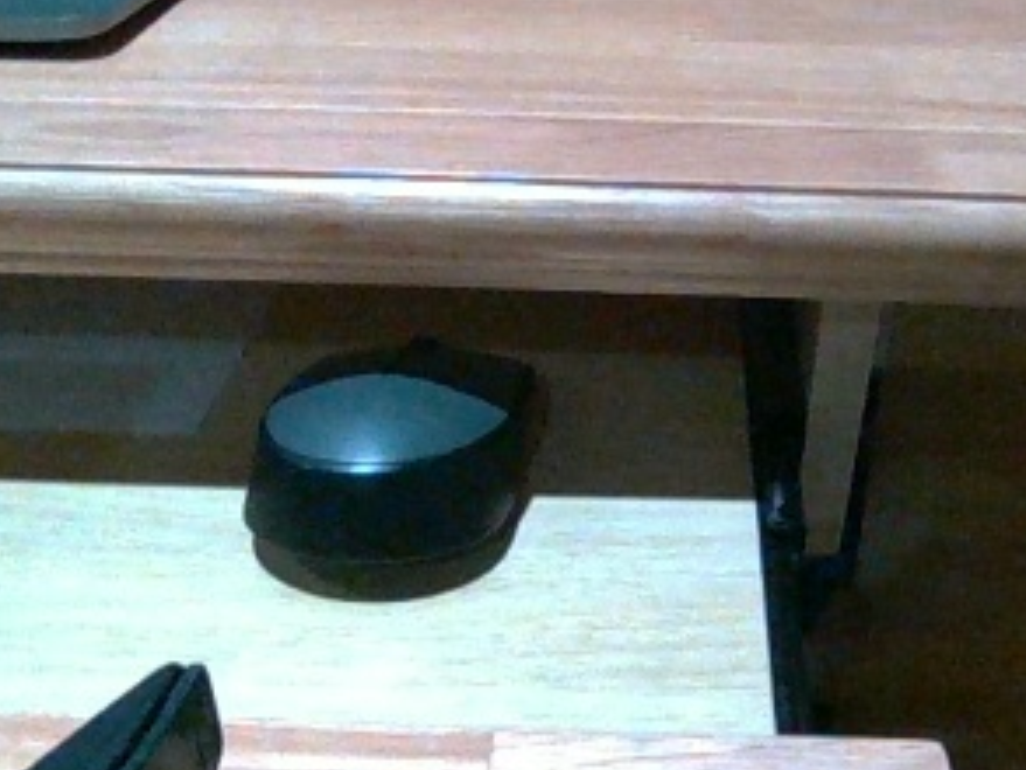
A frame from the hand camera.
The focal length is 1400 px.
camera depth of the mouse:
11.6 inches
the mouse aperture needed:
2.5 inches
